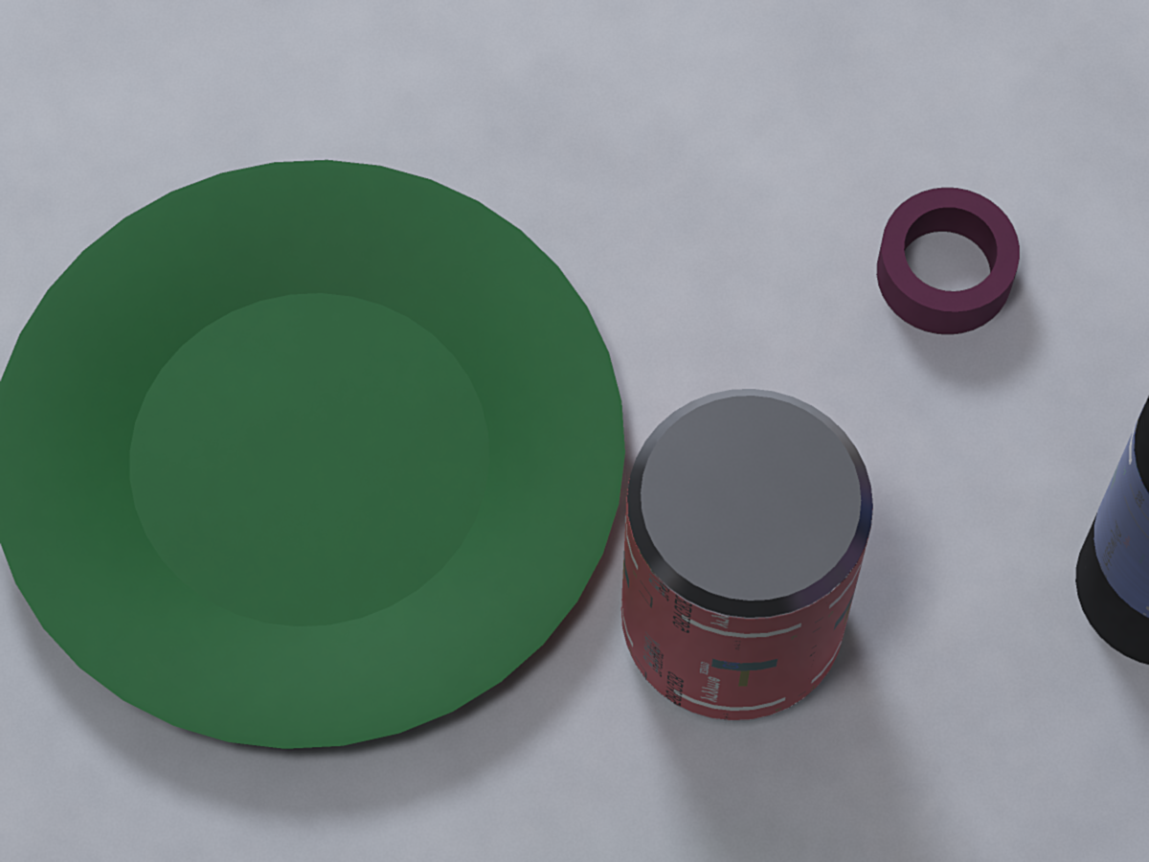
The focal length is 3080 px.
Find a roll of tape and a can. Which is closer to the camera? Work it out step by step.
Roll of tape: at (965, 222), depth ≈ 106.8 cm
Can: at (742, 552), depth ≈ 91.4 cm
Depths: 91.4 < 106.8
Answer: can
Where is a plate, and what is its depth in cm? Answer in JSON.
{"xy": [307, 454], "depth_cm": 104.0}
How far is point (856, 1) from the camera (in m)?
1.114
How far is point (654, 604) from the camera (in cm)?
93.9
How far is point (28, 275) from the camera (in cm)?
107.0
